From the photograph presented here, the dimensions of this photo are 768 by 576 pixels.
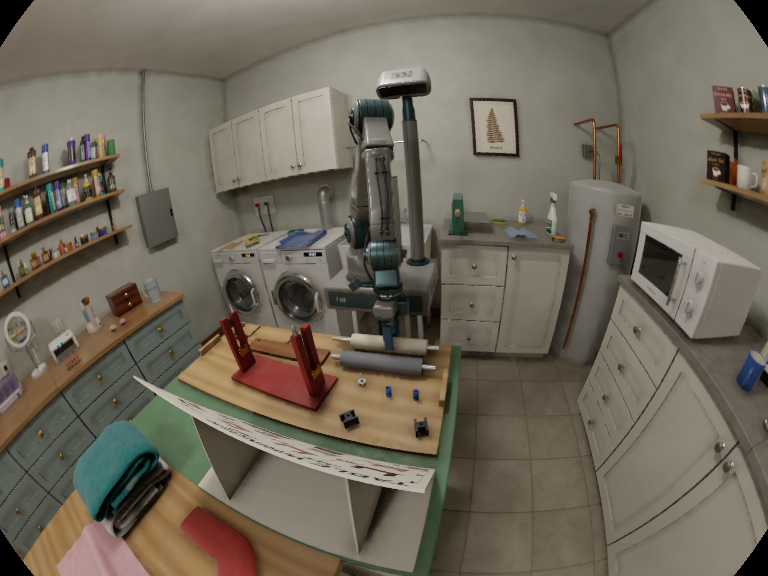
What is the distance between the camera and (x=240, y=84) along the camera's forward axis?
1.907 metres

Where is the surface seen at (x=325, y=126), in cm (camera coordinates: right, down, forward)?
(-41.3, -114.1, 167.0)

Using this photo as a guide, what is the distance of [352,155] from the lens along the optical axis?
2.015 meters

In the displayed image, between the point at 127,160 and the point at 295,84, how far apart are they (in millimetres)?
1529

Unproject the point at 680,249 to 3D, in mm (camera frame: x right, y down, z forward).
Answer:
(969, -126, 504)

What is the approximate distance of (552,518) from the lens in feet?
2.455

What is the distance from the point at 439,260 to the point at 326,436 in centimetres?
190.3

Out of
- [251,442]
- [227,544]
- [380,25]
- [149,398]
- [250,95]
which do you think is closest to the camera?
[251,442]

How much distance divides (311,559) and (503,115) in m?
2.335

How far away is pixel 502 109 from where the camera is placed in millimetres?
1557

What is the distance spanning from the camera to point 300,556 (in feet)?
0.846

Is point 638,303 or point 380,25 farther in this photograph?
point 380,25

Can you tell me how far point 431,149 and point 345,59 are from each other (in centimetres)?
106.7

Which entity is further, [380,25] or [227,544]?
[380,25]

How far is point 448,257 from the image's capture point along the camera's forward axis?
1.574 metres

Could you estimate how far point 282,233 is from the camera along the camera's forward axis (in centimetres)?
235.5

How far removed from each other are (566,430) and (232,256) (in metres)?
2.714

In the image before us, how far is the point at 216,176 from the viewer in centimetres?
205.8

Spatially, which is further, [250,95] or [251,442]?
[250,95]

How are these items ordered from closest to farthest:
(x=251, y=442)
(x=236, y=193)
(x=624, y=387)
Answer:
(x=251, y=442), (x=624, y=387), (x=236, y=193)

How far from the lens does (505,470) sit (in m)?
1.057

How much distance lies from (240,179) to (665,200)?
3.175 meters

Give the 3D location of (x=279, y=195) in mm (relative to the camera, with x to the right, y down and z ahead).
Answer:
(-982, -869, 2340)
